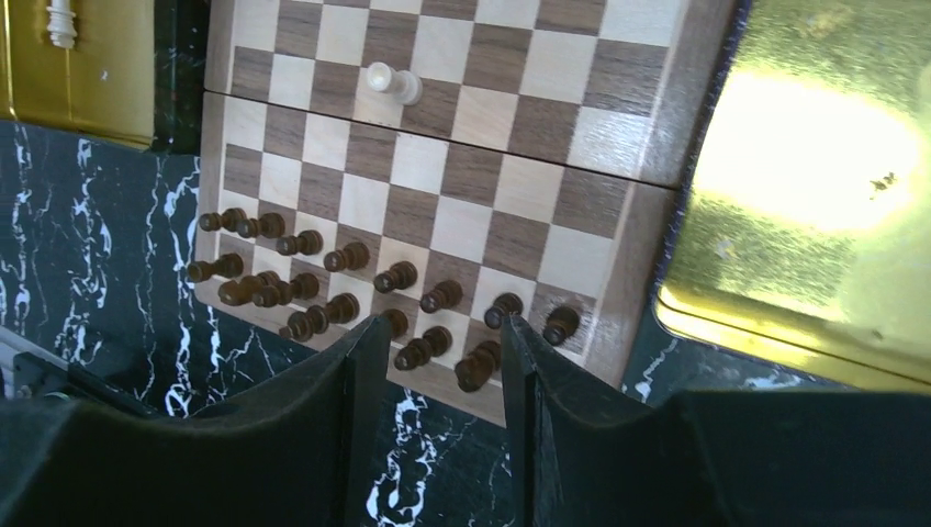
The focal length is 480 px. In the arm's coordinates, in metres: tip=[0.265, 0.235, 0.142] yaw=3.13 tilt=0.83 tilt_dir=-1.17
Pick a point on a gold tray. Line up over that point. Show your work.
Gold tray: pixel (796, 284)
Where the gripper would land: (529, 278)
Gap right in the image ~ 0.120 m
Gap up in the image ~ -0.001 m
Image right, in the arm's axes = (cos(yaw), sin(yaw)) = (cos(3.13), sin(3.13)) = (-1.000, 0.012)
Image up, in the arm's axes = (-sin(yaw), cos(yaw)) = (-0.012, -1.000)
Move = gap right * image right + gap up * image up = 0.120 * (-1.000, 0.012) + (-0.001) * (-0.012, -1.000) = (-0.120, 0.002) m
New position = tip + move = (0.265, 0.235) + (-0.120, 0.002) = (0.145, 0.237) m
Distance to move = sqrt((-0.120)**2 + 0.002**2) = 0.120 m
Lined up to begin with (within 0.02 m)? 0.120 >= 0.02, so no
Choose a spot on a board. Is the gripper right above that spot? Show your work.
Board: pixel (567, 82)
Where the gripper would land: (529, 278)
Gap right in the image ~ 0.018 m
Gap up in the image ~ 0.092 m
Image right, in the arm's axes = (cos(yaw), sin(yaw)) = (cos(3.13), sin(3.13)) = (-1.000, 0.012)
Image up, in the arm's axes = (-sin(yaw), cos(yaw)) = (-0.012, -1.000)
Move = gap right * image right + gap up * image up = 0.018 * (-1.000, 0.012) + 0.092 * (-0.012, -1.000) = (-0.019, -0.092) m
New position = tip + move = (0.265, 0.235) + (-0.019, -0.092) = (0.246, 0.143) m
Distance to move = sqrt((-0.019)**2 + (-0.092)**2) = 0.094 m
Lined up (within 0.02 m)? 0.094 >= 0.02, so no
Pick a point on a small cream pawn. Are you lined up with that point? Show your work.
Small cream pawn: pixel (395, 82)
Where the gripper would land: (529, 278)
Gap right in the image ~ -0.063 m
Gap up in the image ~ 0.097 m
Image right, in the arm's axes = (cos(yaw), sin(yaw)) = (cos(3.13), sin(3.13)) = (-1.000, 0.012)
Image up, in the arm's axes = (-sin(yaw), cos(yaw)) = (-0.012, -1.000)
Move = gap right * image right + gap up * image up = -0.063 * (-1.000, 0.012) + 0.097 * (-0.012, -1.000) = (0.062, -0.098) m
New position = tip + move = (0.265, 0.235) + (0.062, -0.098) = (0.327, 0.137) m
Distance to move = sqrt(0.062**2 + (-0.098)**2) = 0.116 m
Lined up (within 0.02 m)? 0.116 >= 0.02, so no
